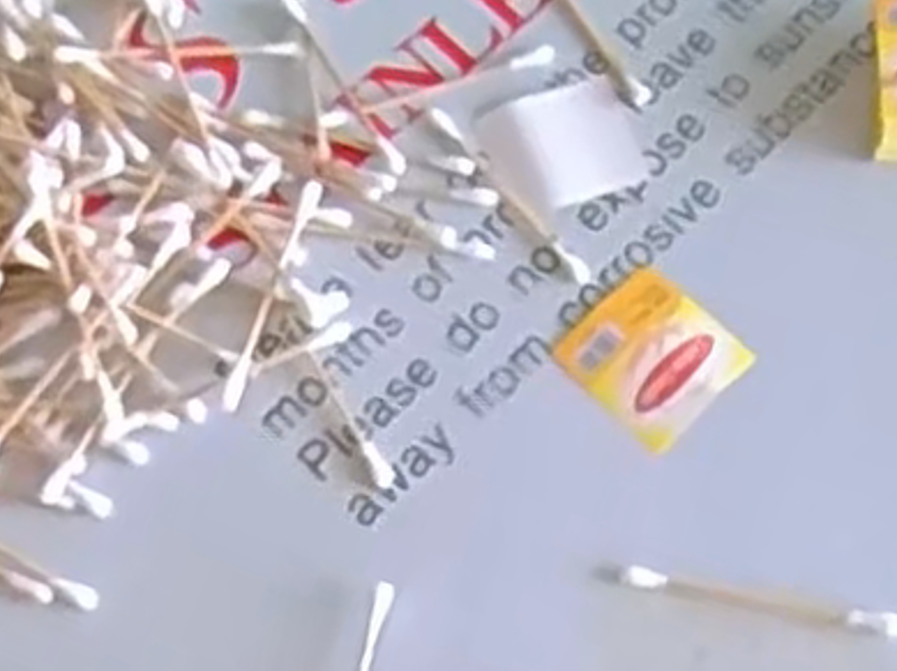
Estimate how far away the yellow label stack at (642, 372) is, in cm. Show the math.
Opposite edges: (596, 302), (704, 411)
Physical span ~ 4.3 cm
Apparent span = sqrt((704 - 596)**2 + (411 - 302)**2) = 153 px
Focal length ~ 1600 px
Distance from the camera = focal length * physical span / apparent span = 1600 * 4.3 / 153 = 45.0 cm
